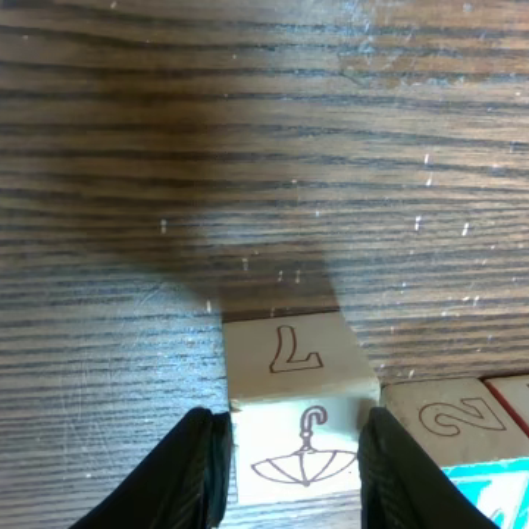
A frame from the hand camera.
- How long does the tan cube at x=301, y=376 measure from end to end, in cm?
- ~3.9 cm
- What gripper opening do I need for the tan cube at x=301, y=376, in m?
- ~0.028 m
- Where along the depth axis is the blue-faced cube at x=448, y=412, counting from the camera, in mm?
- ~124 mm
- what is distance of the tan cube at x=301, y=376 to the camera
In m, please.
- ~0.095 m
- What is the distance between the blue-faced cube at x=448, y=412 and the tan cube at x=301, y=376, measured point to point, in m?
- ~0.052 m
